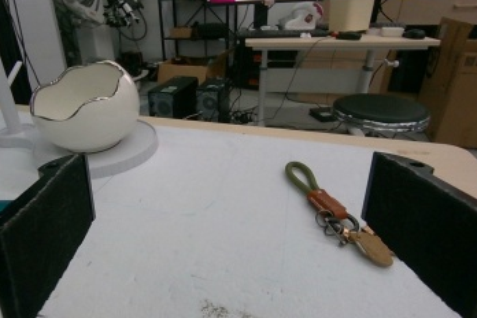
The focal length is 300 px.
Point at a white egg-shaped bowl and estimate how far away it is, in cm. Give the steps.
Pixel: (84, 106)
Edges: (44, 137), (133, 79)
Apparent size = √((133 - 44)² + (137 - 79)²) = 106 px
Real size ≈ 12.7 cm
Depth = focal length × real size / apparent size = 300 × 12.7 / 106 = 35.9 cm
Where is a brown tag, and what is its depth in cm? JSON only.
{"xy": [335, 211], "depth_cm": 26.7}
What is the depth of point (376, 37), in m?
1.47
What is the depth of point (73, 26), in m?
2.71
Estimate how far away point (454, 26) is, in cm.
178.7
